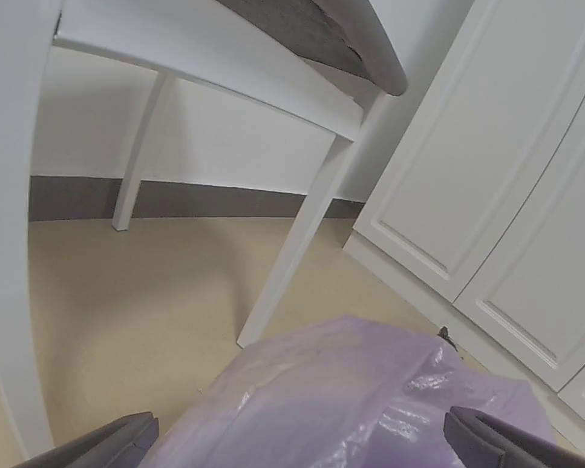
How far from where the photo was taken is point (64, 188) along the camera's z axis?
515mm

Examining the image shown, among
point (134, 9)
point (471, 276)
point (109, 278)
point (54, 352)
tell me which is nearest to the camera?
point (134, 9)

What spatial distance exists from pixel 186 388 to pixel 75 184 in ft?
1.44

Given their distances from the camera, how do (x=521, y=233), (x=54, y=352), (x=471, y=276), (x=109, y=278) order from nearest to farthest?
(x=54, y=352), (x=109, y=278), (x=521, y=233), (x=471, y=276)

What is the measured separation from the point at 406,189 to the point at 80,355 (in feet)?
2.91

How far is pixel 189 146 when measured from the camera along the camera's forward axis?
2.233 ft

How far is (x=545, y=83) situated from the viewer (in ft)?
2.09

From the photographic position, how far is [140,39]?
0.11 meters

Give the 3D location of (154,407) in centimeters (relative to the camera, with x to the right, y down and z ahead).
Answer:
(-16.9, 20.8, 32.7)

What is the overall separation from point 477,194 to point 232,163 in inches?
25.97

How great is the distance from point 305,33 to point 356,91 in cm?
11.4

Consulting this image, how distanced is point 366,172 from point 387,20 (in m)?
0.58

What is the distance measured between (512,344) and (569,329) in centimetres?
16.1

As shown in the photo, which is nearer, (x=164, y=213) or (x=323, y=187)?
(x=323, y=187)

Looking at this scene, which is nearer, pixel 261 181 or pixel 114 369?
pixel 114 369

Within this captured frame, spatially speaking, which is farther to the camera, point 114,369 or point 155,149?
point 155,149

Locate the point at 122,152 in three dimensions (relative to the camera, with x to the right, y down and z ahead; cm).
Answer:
(-33.6, -16.7, 57.1)

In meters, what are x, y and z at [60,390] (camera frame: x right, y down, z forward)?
(-0.269, 0.175, 0.282)

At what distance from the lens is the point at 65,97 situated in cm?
44.1

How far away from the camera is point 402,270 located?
931mm

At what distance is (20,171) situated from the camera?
9.3 centimetres

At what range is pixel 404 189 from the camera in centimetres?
91.0

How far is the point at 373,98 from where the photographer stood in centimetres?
33.2
